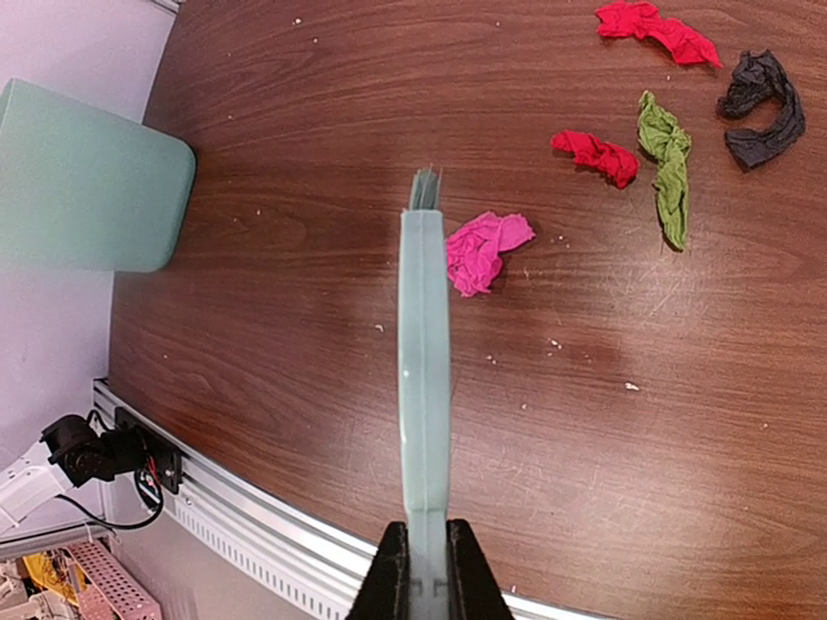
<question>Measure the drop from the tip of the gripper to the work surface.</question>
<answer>0.217 m</answer>
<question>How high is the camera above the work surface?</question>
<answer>0.302 m</answer>
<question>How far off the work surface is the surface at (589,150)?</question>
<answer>0.016 m</answer>
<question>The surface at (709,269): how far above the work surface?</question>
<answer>0.000 m</answer>
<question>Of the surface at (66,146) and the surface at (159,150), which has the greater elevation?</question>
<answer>the surface at (66,146)</answer>
